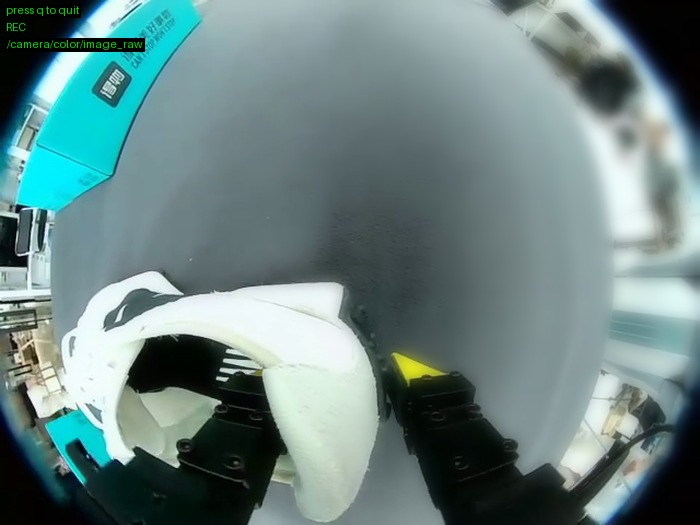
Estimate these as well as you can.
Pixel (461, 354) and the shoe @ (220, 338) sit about 159 mm from each other.
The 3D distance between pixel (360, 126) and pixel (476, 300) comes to 158 mm.
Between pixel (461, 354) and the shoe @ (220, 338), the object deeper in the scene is pixel (461, 354).
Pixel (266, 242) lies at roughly 151 mm from the camera.
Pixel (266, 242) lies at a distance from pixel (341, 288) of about 60 mm.
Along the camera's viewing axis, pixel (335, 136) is 153 mm out.
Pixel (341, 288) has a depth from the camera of 148 mm.
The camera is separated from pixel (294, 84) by 154 mm.
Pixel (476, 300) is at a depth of 152 mm.
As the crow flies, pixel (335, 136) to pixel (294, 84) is 75 mm.
